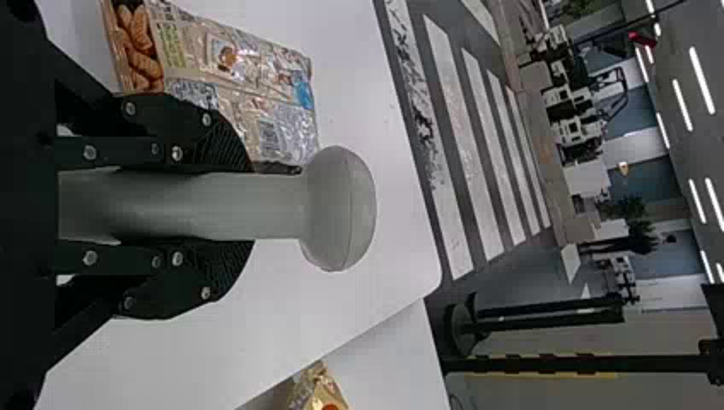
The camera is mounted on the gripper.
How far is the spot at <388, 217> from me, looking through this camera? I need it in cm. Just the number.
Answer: 54.9
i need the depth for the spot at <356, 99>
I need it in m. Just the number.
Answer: 0.561
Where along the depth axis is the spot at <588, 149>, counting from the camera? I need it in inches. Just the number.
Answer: 354.3
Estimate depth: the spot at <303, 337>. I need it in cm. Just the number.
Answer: 37.0
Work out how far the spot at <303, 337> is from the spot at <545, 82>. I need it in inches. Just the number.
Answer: 271.7
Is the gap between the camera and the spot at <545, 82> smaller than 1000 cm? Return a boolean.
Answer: true
